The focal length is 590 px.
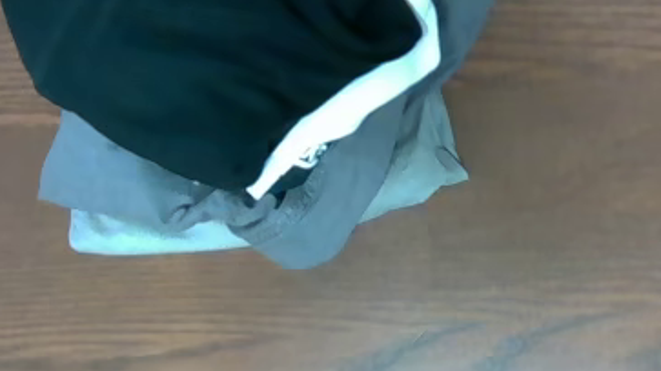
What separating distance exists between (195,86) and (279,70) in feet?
0.14

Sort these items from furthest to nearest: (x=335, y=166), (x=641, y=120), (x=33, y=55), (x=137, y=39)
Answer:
(x=641, y=120)
(x=335, y=166)
(x=33, y=55)
(x=137, y=39)

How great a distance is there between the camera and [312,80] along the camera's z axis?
1.074 feet

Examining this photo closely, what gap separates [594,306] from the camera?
0.40 meters

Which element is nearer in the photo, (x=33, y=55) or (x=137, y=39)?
(x=137, y=39)

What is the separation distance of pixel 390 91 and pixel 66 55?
0.17 m

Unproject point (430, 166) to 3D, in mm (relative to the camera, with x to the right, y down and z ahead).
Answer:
(72, -14, 417)

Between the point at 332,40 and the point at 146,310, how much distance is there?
272 mm

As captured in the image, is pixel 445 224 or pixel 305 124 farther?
pixel 445 224

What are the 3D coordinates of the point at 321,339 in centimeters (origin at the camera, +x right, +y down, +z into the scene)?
(-0.6, 11.4, 44.1)

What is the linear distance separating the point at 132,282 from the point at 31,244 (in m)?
0.09

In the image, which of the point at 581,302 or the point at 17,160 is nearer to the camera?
the point at 581,302

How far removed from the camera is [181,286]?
47.4 cm

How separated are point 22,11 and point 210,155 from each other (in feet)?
0.39

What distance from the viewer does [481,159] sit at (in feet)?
1.44

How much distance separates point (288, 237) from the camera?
0.40 meters

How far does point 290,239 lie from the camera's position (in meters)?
0.40

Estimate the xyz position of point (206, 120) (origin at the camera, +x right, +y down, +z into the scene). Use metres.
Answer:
(-0.061, -0.033, 0.320)

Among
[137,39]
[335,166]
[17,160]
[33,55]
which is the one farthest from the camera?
[17,160]

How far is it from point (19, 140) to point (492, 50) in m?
0.39

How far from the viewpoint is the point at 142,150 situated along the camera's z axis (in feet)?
1.09

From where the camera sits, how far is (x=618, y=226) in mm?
405

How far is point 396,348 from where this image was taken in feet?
1.40
